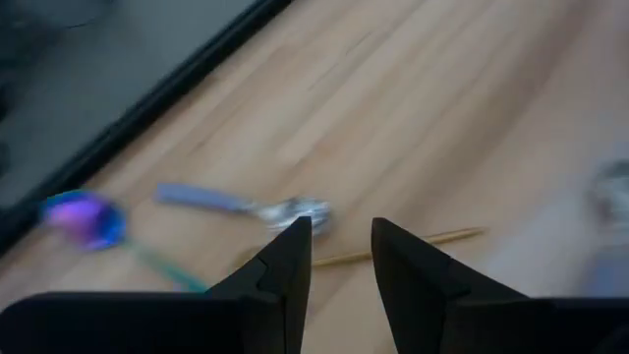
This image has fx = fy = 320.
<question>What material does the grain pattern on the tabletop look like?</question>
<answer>Wood</answer>
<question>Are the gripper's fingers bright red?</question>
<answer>No, they're black.</answer>
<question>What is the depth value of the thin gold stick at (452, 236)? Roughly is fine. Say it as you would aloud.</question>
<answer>Twenty-two centimetres.</answer>
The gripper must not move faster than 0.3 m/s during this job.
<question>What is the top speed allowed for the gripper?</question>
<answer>The gripper's top allowed speed is 0.3 m/s.</answer>
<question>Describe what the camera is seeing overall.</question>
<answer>A dark two-fingered gripper is above a light brown surface with several thin utensils lying on it, some of them colourful. A dark grey area with a black edge fills the upper left corner. The picture is quite blurry, especially on the right.</answer>
